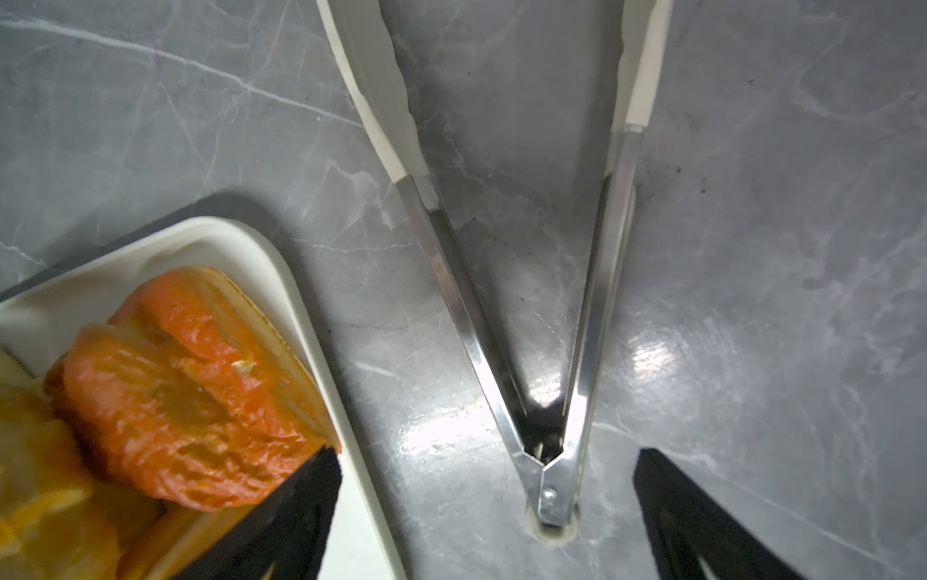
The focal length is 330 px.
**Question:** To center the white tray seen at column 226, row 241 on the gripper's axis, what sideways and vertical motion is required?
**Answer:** left: 4.5 inches, up: 1.4 inches

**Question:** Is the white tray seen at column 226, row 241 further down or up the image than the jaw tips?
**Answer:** up

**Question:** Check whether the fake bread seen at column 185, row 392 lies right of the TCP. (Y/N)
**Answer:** N

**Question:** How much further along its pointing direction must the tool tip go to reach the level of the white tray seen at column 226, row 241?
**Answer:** around 3.1 inches

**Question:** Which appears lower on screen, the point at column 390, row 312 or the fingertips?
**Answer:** the fingertips

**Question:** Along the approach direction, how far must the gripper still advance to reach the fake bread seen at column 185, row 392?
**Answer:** around 1.6 inches

